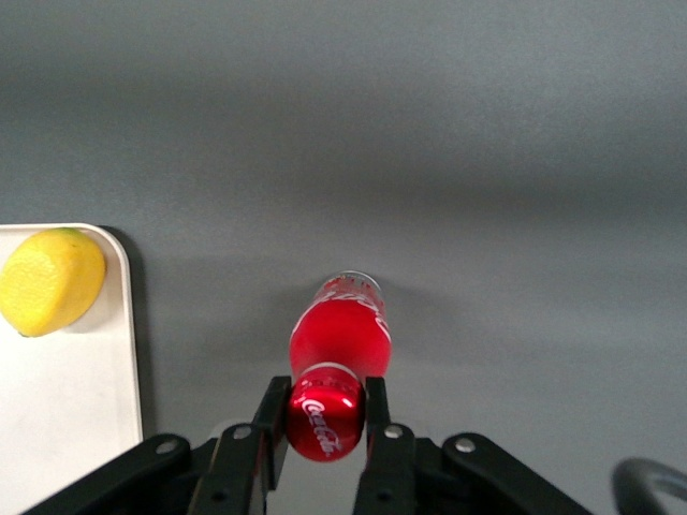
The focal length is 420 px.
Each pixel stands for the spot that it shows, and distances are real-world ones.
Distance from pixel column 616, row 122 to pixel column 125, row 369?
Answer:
Measured point to point, pixel column 125, row 369 and pixel column 616, row 122 are 41.3 cm apart.
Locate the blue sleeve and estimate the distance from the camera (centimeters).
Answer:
This image doesn't seem to have a blue sleeve in it.
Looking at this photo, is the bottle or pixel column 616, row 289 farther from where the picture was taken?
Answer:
Out of the bottle and pixel column 616, row 289, the one further from the camera is pixel column 616, row 289.
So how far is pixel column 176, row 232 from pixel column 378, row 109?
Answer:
The actual distance between pixel column 176, row 232 and pixel column 378, row 109 is close to 17.6 cm.
